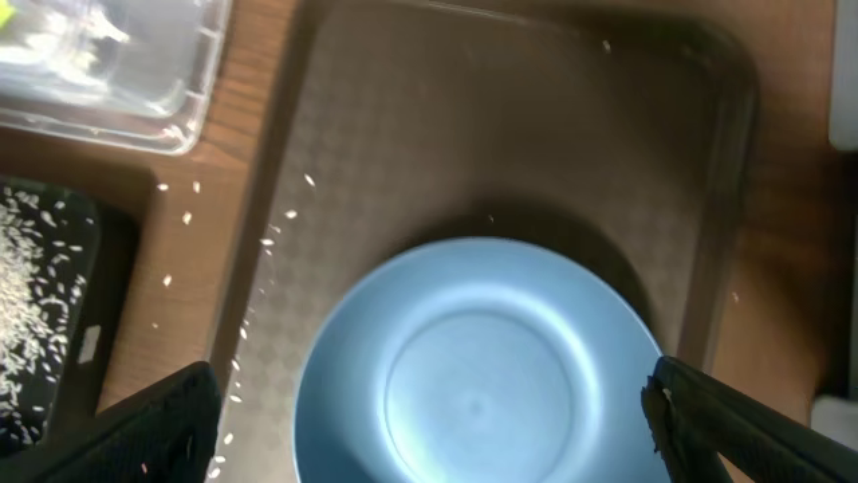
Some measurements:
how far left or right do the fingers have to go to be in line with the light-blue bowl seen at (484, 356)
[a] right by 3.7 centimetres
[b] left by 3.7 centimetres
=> [a]
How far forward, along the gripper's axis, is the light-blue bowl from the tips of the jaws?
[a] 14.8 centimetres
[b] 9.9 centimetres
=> [a]
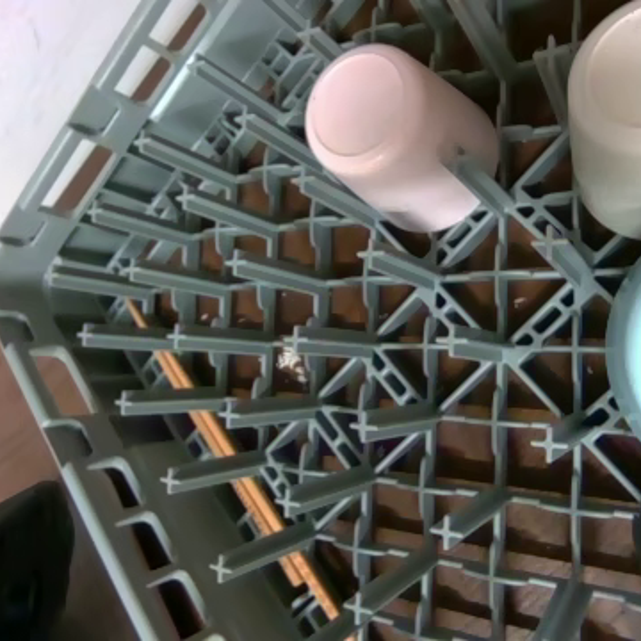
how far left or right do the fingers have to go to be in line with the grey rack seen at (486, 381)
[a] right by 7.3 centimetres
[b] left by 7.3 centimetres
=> [a]
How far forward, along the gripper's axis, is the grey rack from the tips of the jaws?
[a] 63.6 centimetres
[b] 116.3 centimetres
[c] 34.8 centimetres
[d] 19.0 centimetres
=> [d]
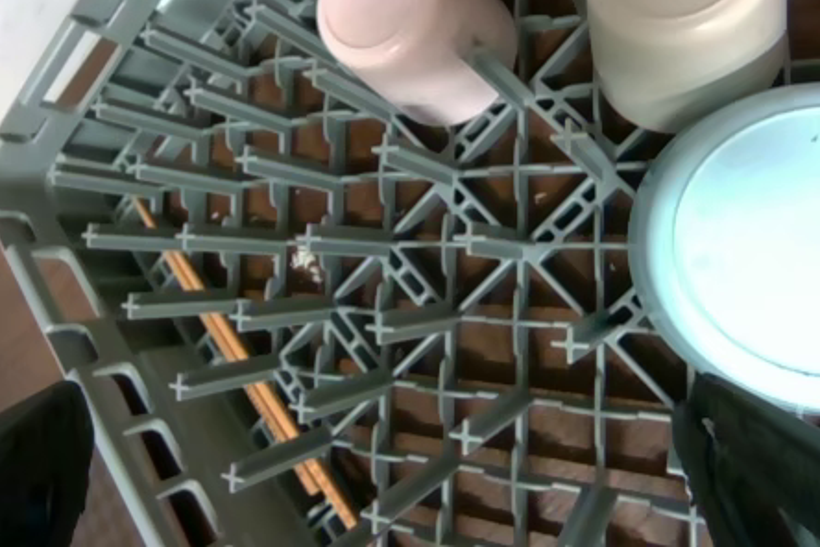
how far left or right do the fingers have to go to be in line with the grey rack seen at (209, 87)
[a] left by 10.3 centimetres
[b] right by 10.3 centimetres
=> [a]
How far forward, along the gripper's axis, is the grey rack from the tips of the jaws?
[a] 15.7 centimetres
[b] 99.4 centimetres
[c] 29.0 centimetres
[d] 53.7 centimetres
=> [c]
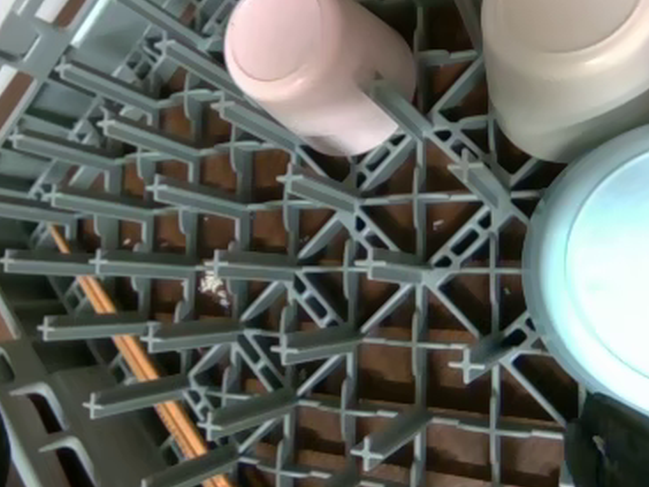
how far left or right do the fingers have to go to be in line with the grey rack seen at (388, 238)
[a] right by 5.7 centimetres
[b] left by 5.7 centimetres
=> [a]
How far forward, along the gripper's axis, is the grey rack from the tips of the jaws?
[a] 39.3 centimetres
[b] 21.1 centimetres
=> [b]
